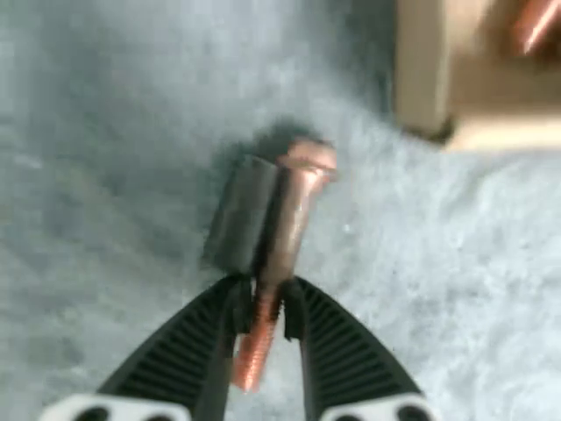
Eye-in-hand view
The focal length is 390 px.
Depth of the spot at pixel (284, 162) from the viewer? (in mm)
115

Depth ordering question: the spot at pixel (68, 325) in front of the spot at pixel (164, 103) relative to the camera? True or false?
false

depth from camera for the spot at pixel (124, 174)
(in mm)
134

Could you estimate how far the spot at pixel (124, 254) is from the camera? (in mm)
142

